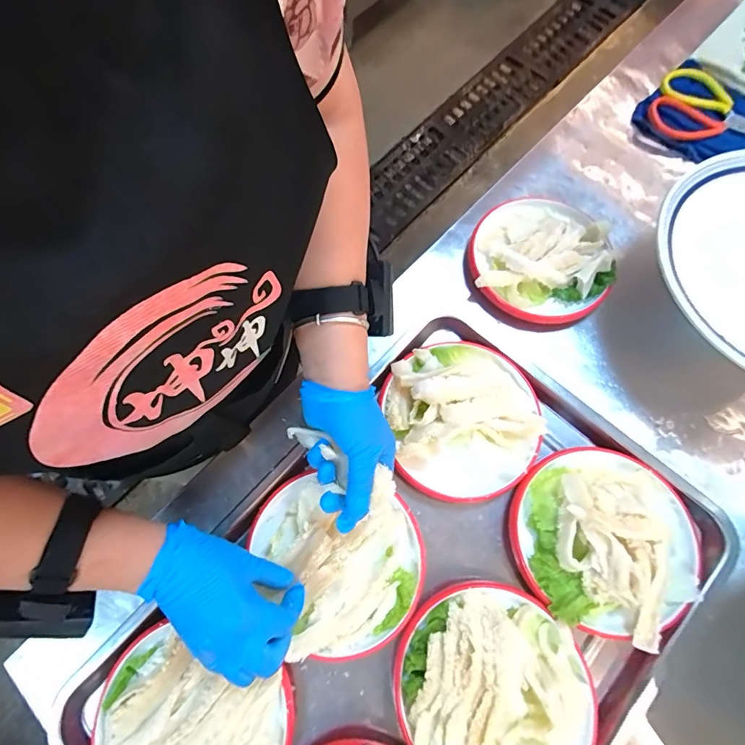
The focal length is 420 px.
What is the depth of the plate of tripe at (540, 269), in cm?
52.2
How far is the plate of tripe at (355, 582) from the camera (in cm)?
42.2
